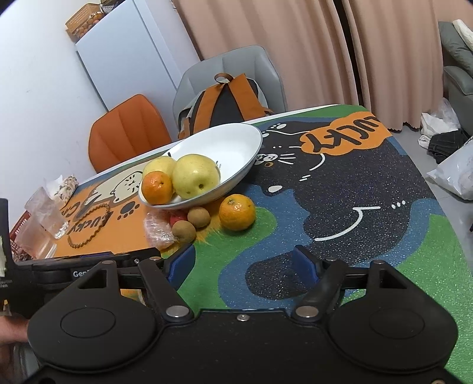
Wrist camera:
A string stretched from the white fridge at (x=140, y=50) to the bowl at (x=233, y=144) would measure 97 cm.
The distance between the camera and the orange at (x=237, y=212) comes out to 22 cm.
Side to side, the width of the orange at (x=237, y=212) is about 4 cm.
